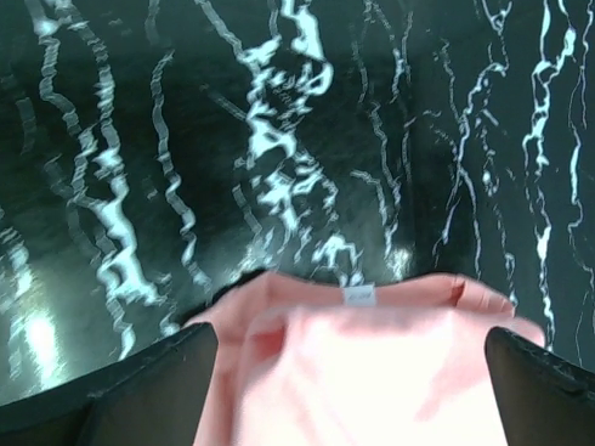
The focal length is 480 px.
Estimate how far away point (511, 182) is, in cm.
37.6
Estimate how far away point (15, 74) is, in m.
0.24
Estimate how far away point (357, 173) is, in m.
0.32
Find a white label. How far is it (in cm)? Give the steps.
Position in the image: (361, 295)
Edges: (344, 295), (375, 295)
Apparent size = 375 − 344 = 31 px
Real size ≈ 2.3 cm
Depth = focal length × real size / apparent size = 480 × 2.3 / 31 = 35.6 cm
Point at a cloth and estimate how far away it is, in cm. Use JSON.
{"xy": [350, 441], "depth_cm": 31.0}
